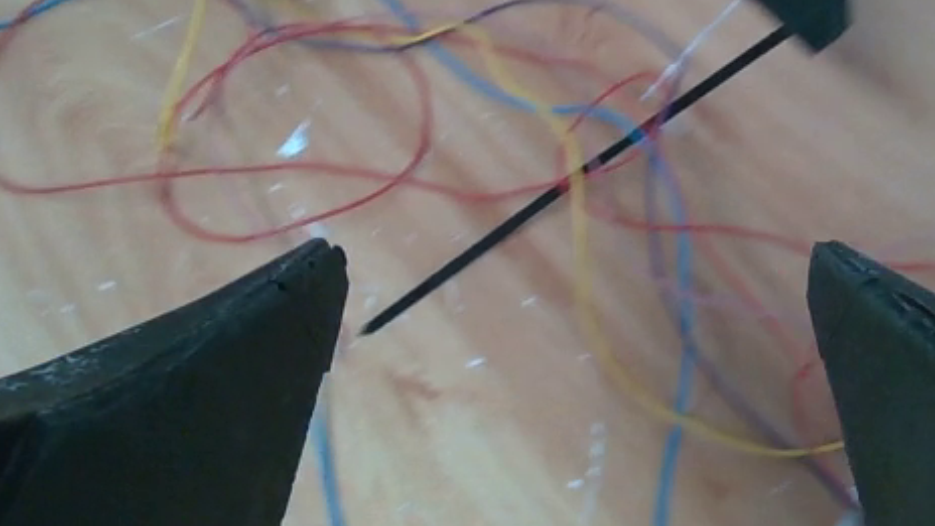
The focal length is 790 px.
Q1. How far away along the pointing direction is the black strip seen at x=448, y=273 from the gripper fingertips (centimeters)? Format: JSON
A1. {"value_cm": 7.9}

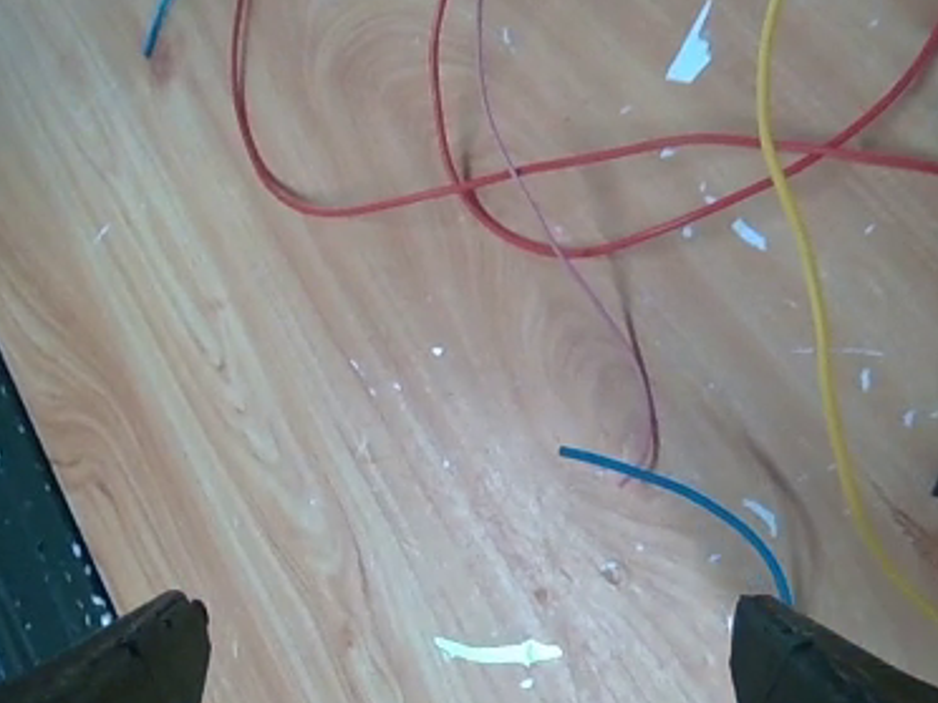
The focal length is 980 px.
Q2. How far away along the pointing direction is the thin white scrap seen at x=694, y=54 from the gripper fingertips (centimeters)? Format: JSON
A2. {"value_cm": 12.2}

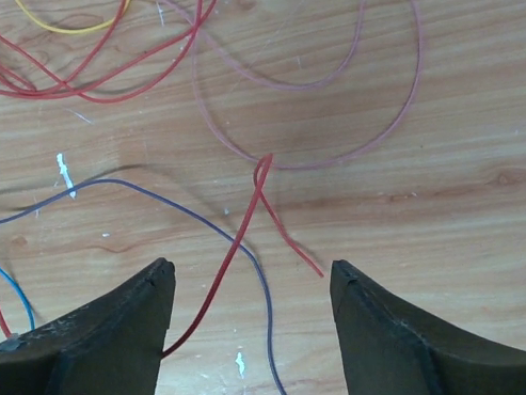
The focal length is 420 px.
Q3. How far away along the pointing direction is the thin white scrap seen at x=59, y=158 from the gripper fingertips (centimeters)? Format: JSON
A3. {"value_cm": 9.4}

